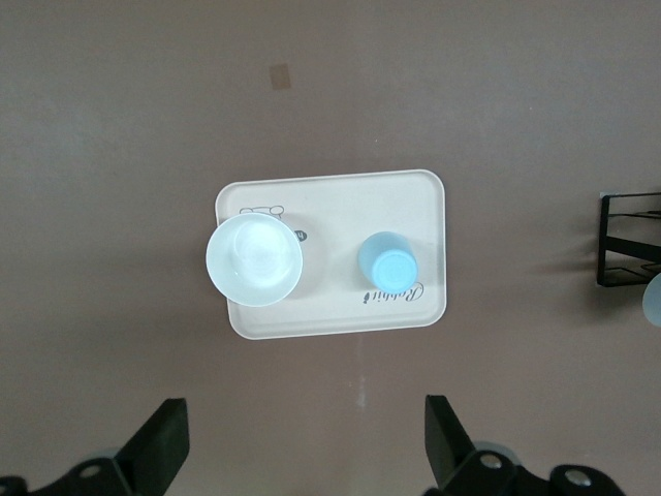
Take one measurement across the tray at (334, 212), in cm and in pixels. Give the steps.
Actual size ~ 22.3 cm
Edge pixels: (328, 175), (339, 333)
Size in the image = sqrt((339 - 328)**2 + (333 - 175)**2) = 158 px
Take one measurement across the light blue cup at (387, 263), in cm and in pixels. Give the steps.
Actual size ~ 6.4 cm
Edge pixels: (365, 275), (411, 252)
Size in the image = sqrt((411 - 365)**2 + (275 - 252)**2) = 51 px
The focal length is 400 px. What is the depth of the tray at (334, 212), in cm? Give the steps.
Distance from the camera = focal length * actual size / size in the image = 400 * 22.3 / 158 = 56.5 cm
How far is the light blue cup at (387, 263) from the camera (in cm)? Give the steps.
Distance from the camera = focal length * actual size / size in the image = 400 * 6.4 / 51 = 50.2 cm
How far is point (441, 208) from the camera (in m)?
0.546
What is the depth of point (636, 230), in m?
0.560
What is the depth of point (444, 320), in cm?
58.0
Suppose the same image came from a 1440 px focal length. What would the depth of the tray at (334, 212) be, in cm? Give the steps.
Distance from the camera = focal length * actual size / size in the image = 1440 * 22.3 / 158 = 203.2 cm
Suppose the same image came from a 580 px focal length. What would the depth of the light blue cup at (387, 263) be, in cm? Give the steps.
Distance from the camera = focal length * actual size / size in the image = 580 * 6.4 / 51 = 72.8 cm
